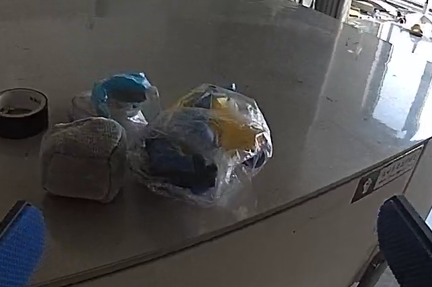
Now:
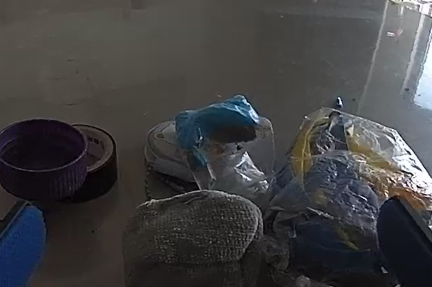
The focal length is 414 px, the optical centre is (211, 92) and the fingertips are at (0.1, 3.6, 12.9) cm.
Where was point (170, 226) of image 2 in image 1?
[66, 133]
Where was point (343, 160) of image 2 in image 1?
[200, 111]
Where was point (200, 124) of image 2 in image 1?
[105, 87]
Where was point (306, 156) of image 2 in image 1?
[176, 110]
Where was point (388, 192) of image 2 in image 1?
[221, 128]
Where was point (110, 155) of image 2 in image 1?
[42, 107]
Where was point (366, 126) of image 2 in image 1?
[235, 98]
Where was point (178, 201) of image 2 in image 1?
[75, 124]
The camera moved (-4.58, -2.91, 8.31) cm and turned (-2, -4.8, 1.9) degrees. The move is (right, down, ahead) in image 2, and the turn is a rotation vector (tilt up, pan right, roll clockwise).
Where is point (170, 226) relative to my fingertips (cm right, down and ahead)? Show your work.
Match in image 1: (66, 133)
Lens distortion: small
Corrected for the turn = (66, 133) rotated by (2, 4.8, -1.9) degrees = (105, 122)
Disparity in y = 122 - 226 = -104 px
Pixels from centre = 122 - 92 = 30 px
Depth = (focal length * move down - pixels from centre * move ahead) / disparity = (414 * (-2.91) - 30 * 8.31) / (-104) = (-1204.74 - 249.3) / (-104) = -1454.04 / (-104) = 14.0 cm
Right of the camera ≈ -1.4 cm
Down from the camera ≈ 4.7 cm
From the fingertips = (right, down, depth) - fingertips = (-1.4, 4.7, 14.0) - (0.1, 3.6, 12.9) = (-1.5, 1.1, 1.1) cm
Between the fingers? maybe
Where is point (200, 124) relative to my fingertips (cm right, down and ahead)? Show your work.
Match in image 1: (105, 87)
Lens distortion: small
Corrected for the turn = (105, 87) rotated by (2, 4.8, -1.9) degrees = (141, 76)
Disparity in x = 141 - 200 = -59 px
Pixels from centre = 141 - 211 = -70 px
Depth = (focal length * move right - pixels from centre * move ahead) / disparity = (414 * (-4.58) - (-70) * 8.31) / (-59) = (-1896.12 - (-581.7)) / (-59) = -1314.42 / (-59) = 22.3 cm
Right of the camera = (x - centre x) * depth / focal length = (200 - 211) * 22.3 / 414 = -0.6 cm
Down from the camera = (y - centre y) * depth / focal length = (124 - 92) * 22.3 / 414 = 1.7 cm
From the fingertips = (right, down, depth) - fingertips = (-0.6, 1.7, 22.3) - (0.1, 3.6, 12.9) = (-0.7, -1.9, 9.4) cm
Between the fingers? no
